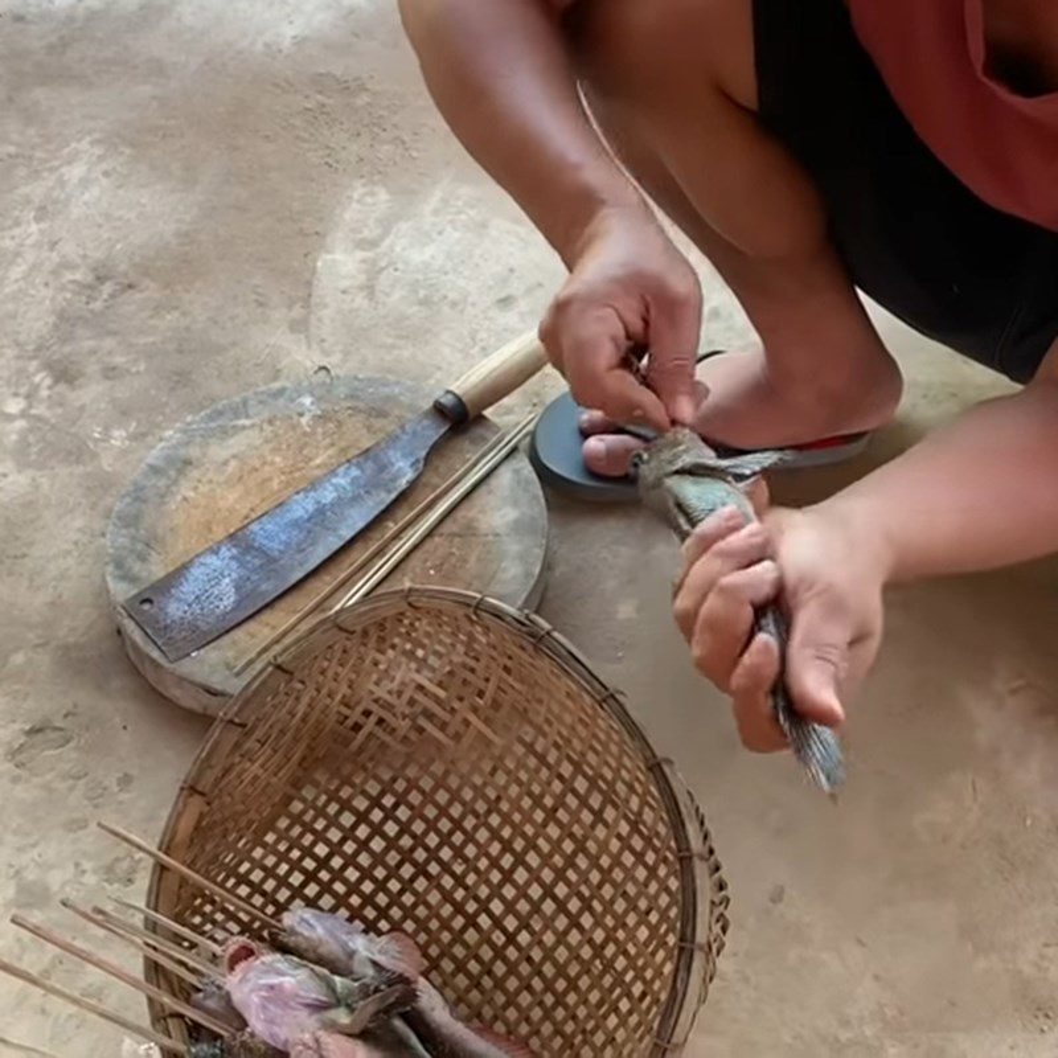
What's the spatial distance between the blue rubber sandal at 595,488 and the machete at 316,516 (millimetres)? Estimated: 224 millimetres.
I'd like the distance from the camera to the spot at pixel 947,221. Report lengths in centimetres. The spot at pixel 947,221 sits about 162.7 centimetres away.
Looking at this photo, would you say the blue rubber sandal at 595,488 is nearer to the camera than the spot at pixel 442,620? no
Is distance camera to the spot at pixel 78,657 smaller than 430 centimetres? yes
